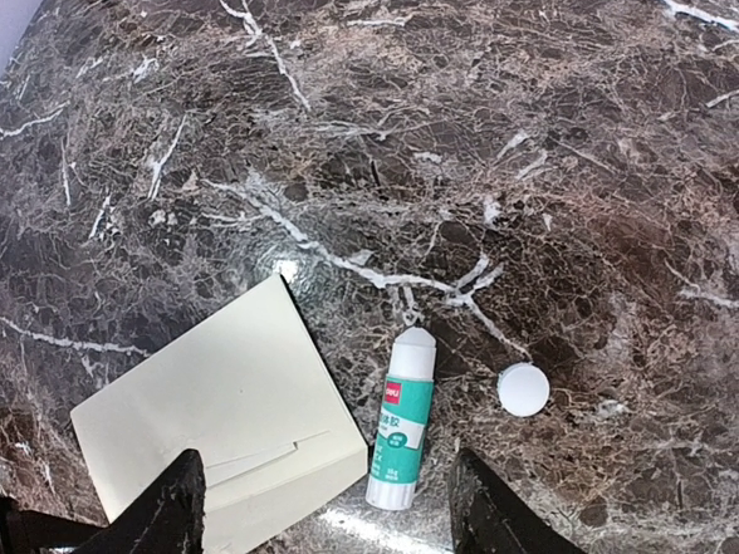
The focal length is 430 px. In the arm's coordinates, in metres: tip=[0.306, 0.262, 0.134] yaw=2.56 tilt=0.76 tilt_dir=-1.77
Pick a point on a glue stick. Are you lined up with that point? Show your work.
Glue stick: at (407, 385)
Spot straight below the gripper: (400, 418)
Error right in the image ≈ 0.003 m
Error up in the image ≈ 0.015 m
Image right, in the arm's axes = (cos(yaw), sin(yaw)) = (cos(2.56), sin(2.56)) = (-0.836, 0.549)
Image up, in the arm's axes = (-sin(yaw), cos(yaw)) = (-0.549, -0.836)
Move = error right · image right + error up · image up = 0.003 · (-0.836, 0.549) + 0.015 · (-0.549, -0.836) = (-0.011, -0.011) m
Target = tip + move = (0.306, 0.262) + (-0.011, -0.011) = (0.295, 0.251) m
Distance to move = √((-0.011)² + (-0.011)²) = 0.016 m
Lined up (within 0.02 m)? 0.016 < 0.02, so yes
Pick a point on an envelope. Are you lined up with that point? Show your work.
Envelope: at (240, 391)
Spot straight below the gripper: (400, 418)
Error right in the image ≈ -0.096 m
Error up in the image ≈ 0.008 m
Image right, in the arm's axes = (cos(yaw), sin(yaw)) = (cos(2.56), sin(2.56)) = (-0.836, 0.549)
Image up, in the arm's axes = (-sin(yaw), cos(yaw)) = (-0.549, -0.836)
Move = error right · image right + error up · image up = -0.096 · (-0.836, 0.549) + 0.008 · (-0.549, -0.836) = (0.076, -0.059) m
Target = tip + move = (0.306, 0.262) + (0.076, -0.059) = (0.382, 0.203) m
Distance to move = √(0.076² + (-0.059)²) = 0.096 m
Lined up (within 0.02 m)? 0.096 ≥ 0.02, so no
